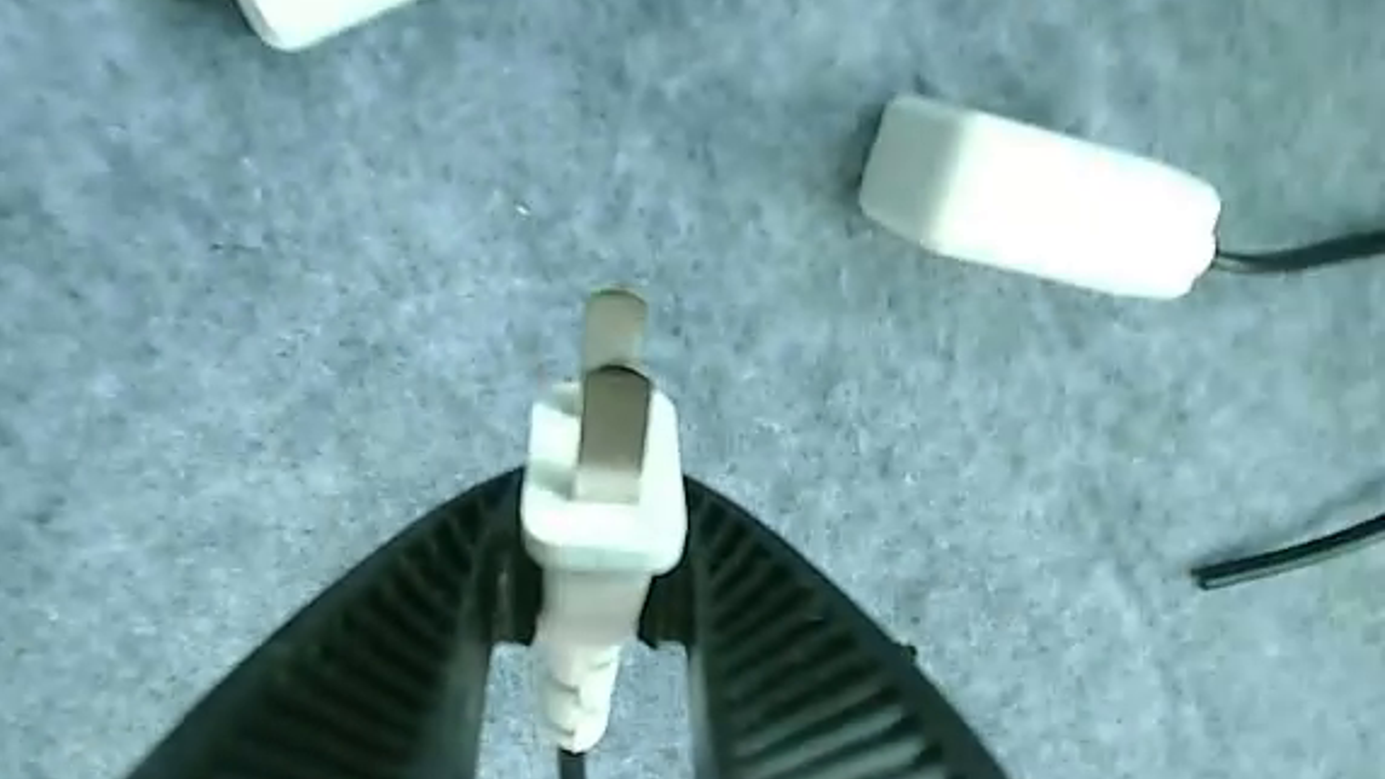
* **the white inline block width estimate:** 21 mm
* **the white inline block z-depth:** 158 mm
* **closer to viewer the two-prong plug vs the bench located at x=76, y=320:** the two-prong plug
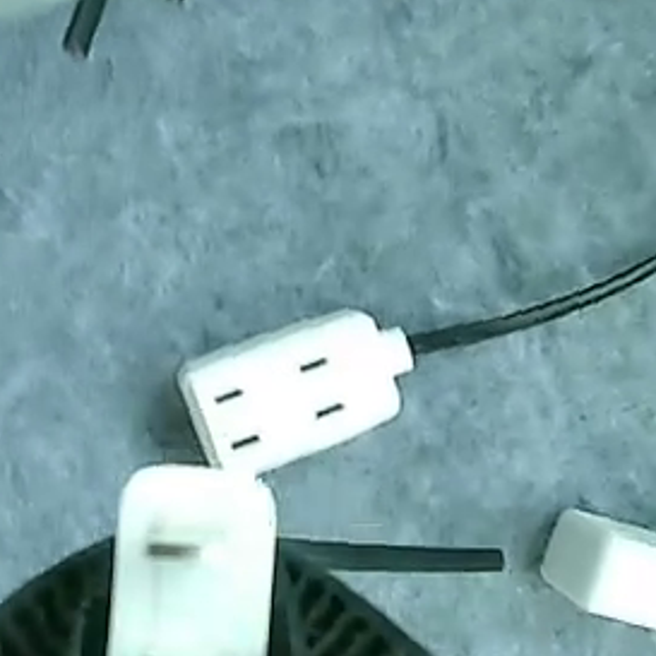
* **the two-outlet socket width estimate:** 30 mm
* **the white plug z-depth:** 118 mm
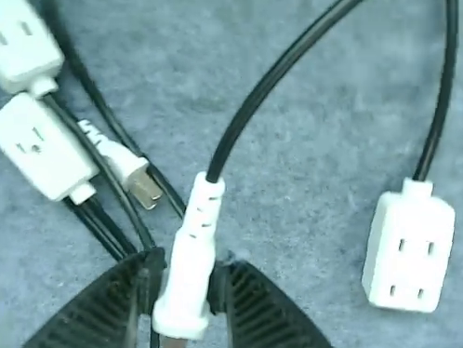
* **the white two-prong plug z-depth:** 116 mm
